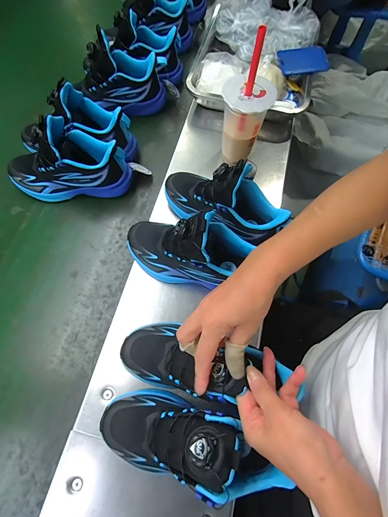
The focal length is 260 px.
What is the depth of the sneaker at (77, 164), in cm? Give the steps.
Edge pixels: (7, 170), (132, 170)
Real span parallel to the image plane ≈ 23.3 cm
Span in pixels = 132 - 7 = 125 px
Distance = focal length * real span / span in pixels = 260 * 23.3 / 125 = 48.5 cm
